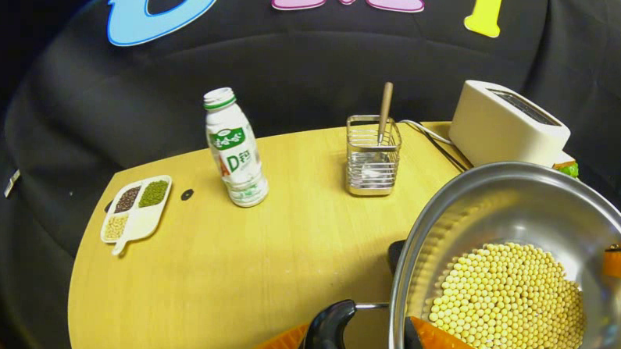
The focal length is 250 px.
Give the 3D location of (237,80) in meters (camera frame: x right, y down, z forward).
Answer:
(-0.179, -0.255, 0.537)

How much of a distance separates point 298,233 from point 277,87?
410 mm

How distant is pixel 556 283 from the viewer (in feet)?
0.435

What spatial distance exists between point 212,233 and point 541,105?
113.2cm

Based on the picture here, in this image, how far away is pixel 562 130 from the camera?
239mm

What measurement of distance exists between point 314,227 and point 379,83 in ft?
1.535

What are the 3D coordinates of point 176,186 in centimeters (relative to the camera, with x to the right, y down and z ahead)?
(-28.1, 1.6, 47.2)

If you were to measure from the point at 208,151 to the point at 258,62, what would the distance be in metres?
0.257

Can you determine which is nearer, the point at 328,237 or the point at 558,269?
the point at 558,269

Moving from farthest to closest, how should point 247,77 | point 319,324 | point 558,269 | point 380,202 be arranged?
point 247,77 > point 380,202 > point 558,269 > point 319,324

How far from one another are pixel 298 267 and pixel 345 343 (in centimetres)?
12.4

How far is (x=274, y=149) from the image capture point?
1.753 feet

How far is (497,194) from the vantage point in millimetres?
172

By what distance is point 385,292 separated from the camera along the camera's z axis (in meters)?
0.252

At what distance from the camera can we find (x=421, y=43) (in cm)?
51.7

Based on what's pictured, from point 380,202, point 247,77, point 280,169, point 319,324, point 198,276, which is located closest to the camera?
point 319,324

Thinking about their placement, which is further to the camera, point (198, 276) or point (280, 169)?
point (280, 169)

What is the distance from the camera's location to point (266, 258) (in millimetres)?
316

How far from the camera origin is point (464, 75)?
0.594 metres

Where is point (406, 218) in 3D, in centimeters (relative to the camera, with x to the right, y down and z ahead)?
(13.9, 7.1, 33.8)

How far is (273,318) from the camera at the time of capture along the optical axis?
9.55 inches

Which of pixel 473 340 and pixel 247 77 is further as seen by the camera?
pixel 247 77

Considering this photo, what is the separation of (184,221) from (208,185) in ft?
0.318
